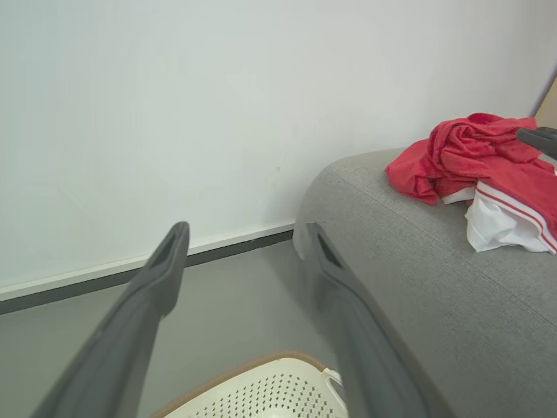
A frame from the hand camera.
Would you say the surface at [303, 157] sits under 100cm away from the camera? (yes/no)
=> Yes.
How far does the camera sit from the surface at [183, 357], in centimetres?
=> Approx. 50.9cm.
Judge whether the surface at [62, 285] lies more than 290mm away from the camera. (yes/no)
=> Yes.
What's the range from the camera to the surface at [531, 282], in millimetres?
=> Approx. 362mm.
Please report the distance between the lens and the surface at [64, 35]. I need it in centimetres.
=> Approx. 36.5cm.
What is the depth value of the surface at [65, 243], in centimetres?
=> Approx. 50.2cm.
